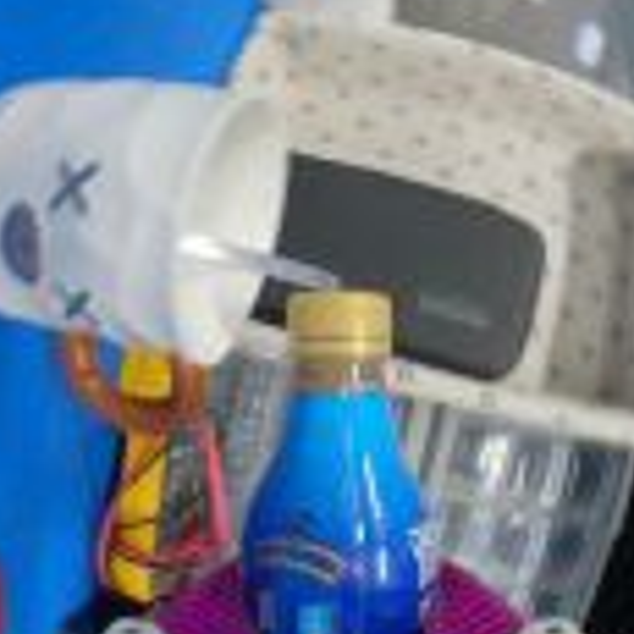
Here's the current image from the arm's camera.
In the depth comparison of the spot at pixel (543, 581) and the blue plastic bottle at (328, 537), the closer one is the blue plastic bottle at (328, 537).
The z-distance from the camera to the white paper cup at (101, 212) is 9.6 centimeters.
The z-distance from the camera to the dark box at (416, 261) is 27.0 centimeters.
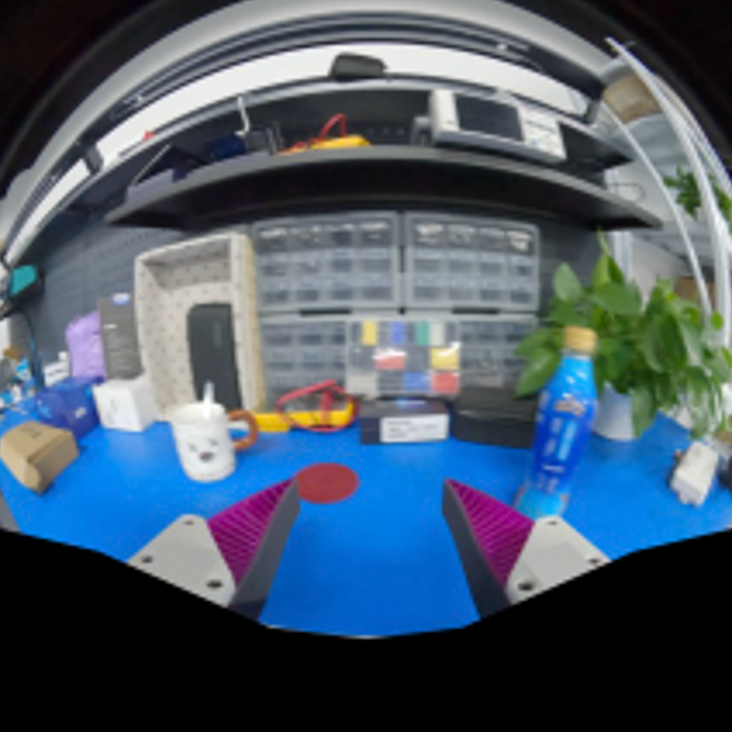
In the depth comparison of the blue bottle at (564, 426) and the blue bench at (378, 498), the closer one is the blue bottle.
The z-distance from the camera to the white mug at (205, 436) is 33.8 centimeters.
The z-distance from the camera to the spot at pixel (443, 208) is 60.2 centimeters.
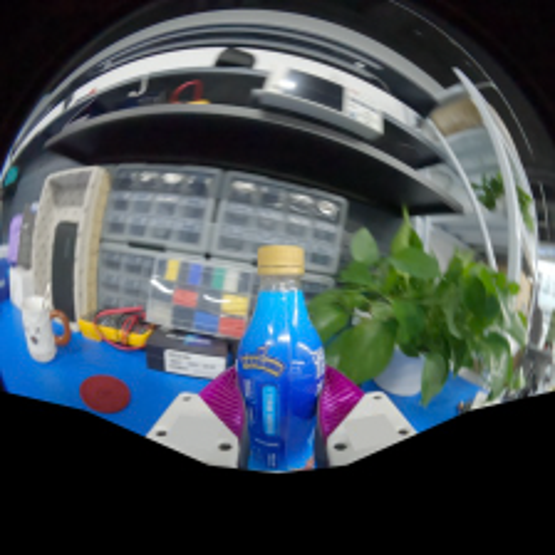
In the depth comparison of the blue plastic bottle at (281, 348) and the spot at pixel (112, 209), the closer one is the blue plastic bottle at (281, 348).
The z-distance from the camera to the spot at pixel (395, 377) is 33.1 centimeters.
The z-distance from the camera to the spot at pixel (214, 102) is 42.6 centimeters.
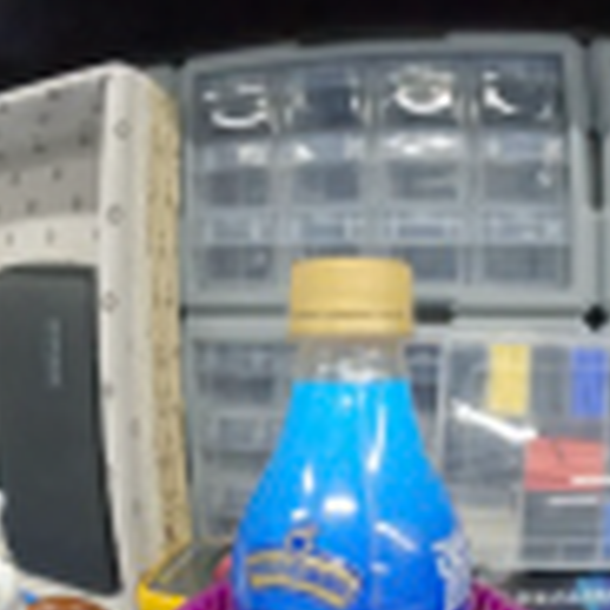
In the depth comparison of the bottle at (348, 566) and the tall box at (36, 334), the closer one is the bottle.
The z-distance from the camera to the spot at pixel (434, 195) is 35.5 centimeters.
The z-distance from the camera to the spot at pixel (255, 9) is 42.4 centimeters.
